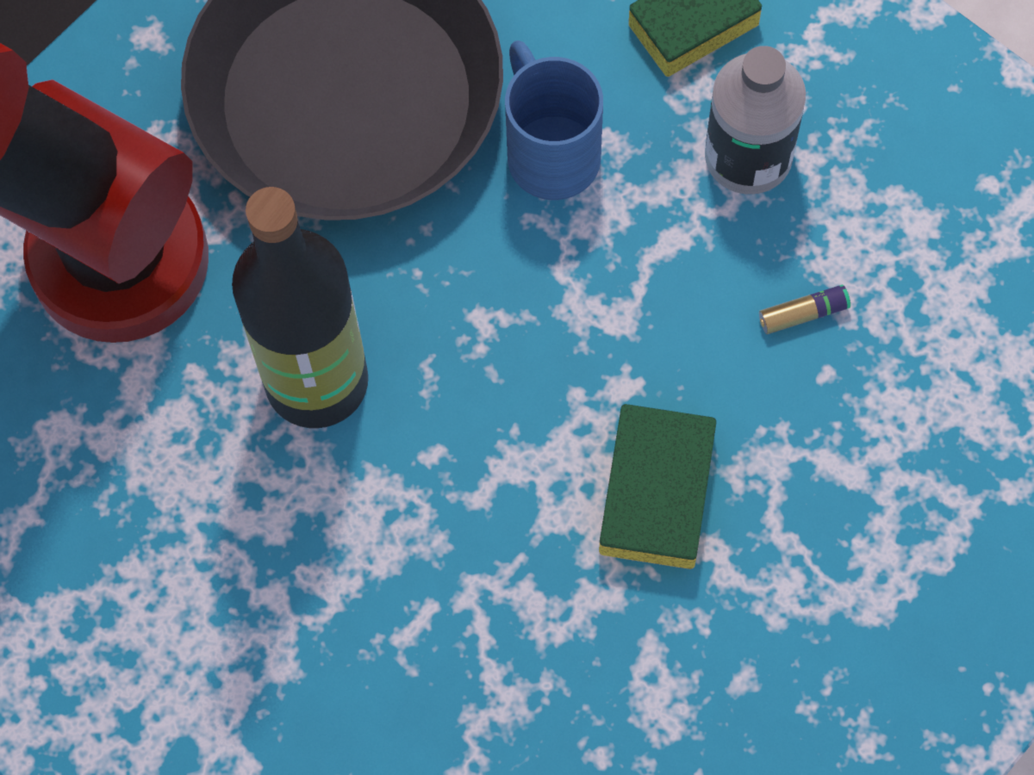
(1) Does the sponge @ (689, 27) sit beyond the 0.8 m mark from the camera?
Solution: yes
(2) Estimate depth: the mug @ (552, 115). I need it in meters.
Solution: roughly 1.81 m
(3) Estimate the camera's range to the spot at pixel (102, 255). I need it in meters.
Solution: roughly 1.61 m
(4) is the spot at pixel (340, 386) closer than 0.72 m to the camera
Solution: no
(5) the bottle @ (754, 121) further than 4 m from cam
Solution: no
